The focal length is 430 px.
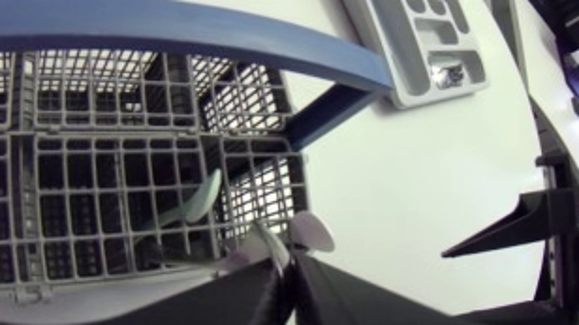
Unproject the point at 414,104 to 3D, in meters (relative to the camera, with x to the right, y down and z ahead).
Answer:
(0.155, -0.072, 0.510)

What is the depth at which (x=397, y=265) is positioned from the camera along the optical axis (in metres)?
0.454

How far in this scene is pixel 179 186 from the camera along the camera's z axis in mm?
212

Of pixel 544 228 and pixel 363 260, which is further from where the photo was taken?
pixel 363 260

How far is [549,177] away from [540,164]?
0.46 inches

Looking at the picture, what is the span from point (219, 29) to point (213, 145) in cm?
10.9

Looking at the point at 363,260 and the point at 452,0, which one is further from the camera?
the point at 452,0

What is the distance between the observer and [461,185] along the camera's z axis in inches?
22.72

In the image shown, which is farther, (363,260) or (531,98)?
(531,98)

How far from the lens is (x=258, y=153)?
24.7 centimetres

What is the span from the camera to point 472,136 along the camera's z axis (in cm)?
63.6

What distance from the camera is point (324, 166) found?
1.428 feet

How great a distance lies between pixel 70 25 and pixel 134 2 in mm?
21

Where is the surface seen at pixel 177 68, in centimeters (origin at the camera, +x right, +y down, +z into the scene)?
(-6.4, -5.4, 23.4)

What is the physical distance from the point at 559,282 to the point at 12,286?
1.075 feet

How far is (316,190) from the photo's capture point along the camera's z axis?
1.378 feet

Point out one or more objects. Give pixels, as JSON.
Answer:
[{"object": "grey cutlery basket", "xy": [81, 188]}]

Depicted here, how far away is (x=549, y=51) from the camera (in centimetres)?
113.0
